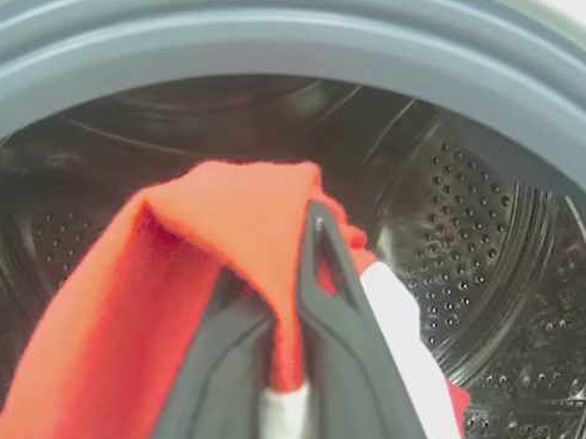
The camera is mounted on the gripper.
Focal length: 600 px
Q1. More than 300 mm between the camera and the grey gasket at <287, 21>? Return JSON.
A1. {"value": false}

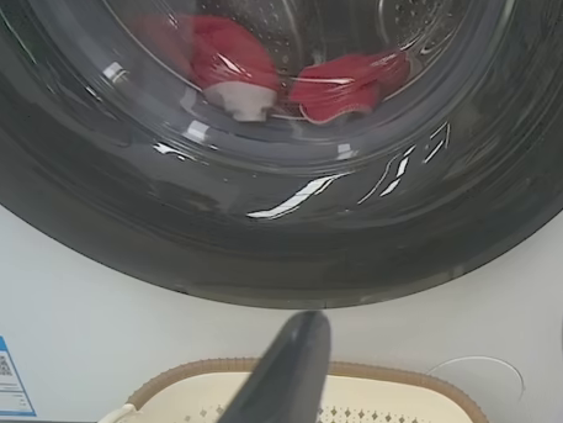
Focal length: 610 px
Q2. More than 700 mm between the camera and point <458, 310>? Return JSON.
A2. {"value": false}

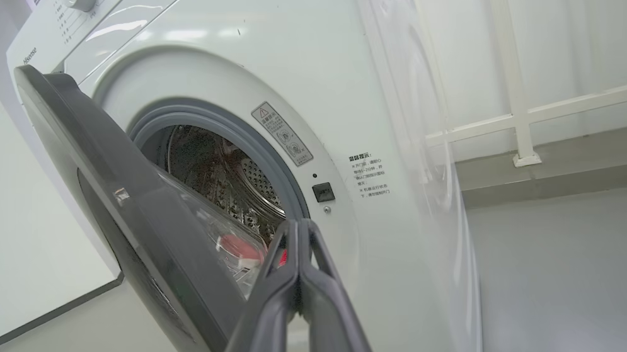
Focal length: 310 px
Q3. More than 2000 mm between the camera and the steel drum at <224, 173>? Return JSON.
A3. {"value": false}

